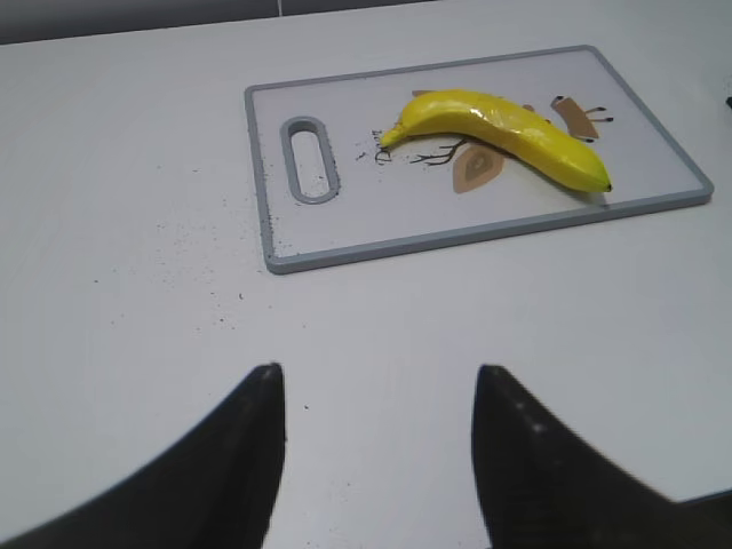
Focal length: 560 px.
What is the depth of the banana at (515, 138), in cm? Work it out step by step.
Real size ~ 16.5 cm
Edge pixels: (401, 113), (598, 156)
Apparent size = sqrt((598 - 401)**2 + (156 - 113)**2) = 202 px
Distance = focal length * real size / apparent size = 560 * 16.5 / 202 = 45.7 cm
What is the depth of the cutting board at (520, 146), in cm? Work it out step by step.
Real size ~ 36.4 cm
Edge pixels: (255, 181), (664, 128)
Apparent size = sqrt((664 - 255)**2 + (181 - 128)**2) = 412 px
Distance = focal length * real size / apparent size = 560 * 36.4 / 412 = 49.5 cm
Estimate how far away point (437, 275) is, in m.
0.418
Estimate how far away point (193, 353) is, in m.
0.383
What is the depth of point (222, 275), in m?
0.424
